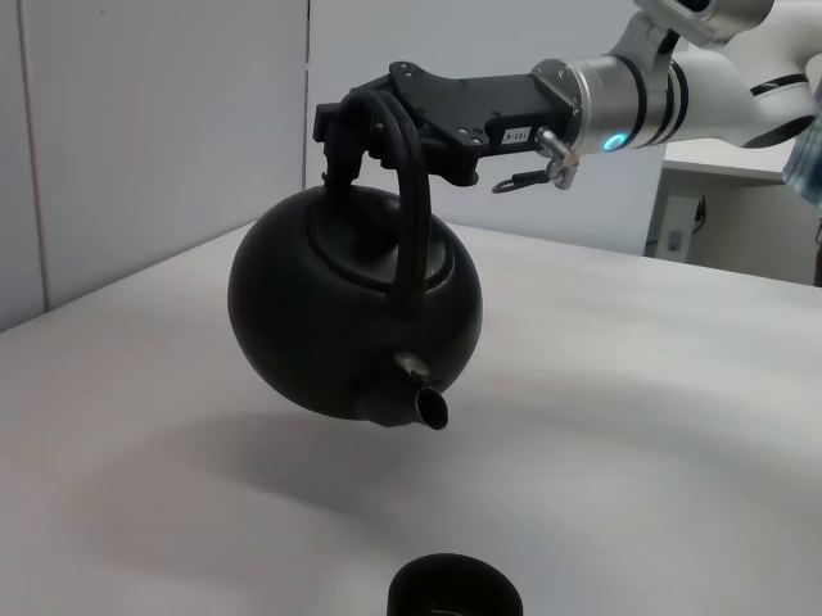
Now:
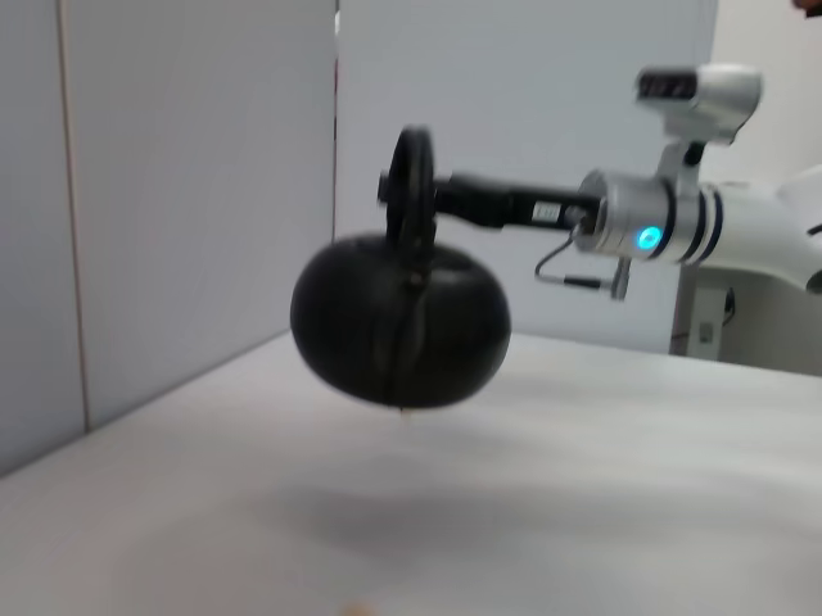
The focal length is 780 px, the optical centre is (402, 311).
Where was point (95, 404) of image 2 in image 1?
[55, 284]
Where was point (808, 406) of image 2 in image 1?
[775, 309]
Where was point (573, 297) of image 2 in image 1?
[549, 194]
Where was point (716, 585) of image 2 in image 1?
[677, 476]
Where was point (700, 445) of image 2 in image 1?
[668, 344]
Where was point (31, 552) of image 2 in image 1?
out of view
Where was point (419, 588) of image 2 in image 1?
[385, 472]
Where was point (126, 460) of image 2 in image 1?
[86, 341]
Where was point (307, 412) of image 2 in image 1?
hidden
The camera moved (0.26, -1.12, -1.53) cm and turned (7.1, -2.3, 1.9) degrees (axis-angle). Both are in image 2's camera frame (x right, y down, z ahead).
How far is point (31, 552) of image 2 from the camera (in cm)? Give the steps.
Same point in image 1: out of view, so can't triangulate
Depth: about 45.8 cm
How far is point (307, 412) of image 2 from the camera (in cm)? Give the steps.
Same point in image 1: hidden, so can't triangulate
Depth: about 66.9 cm
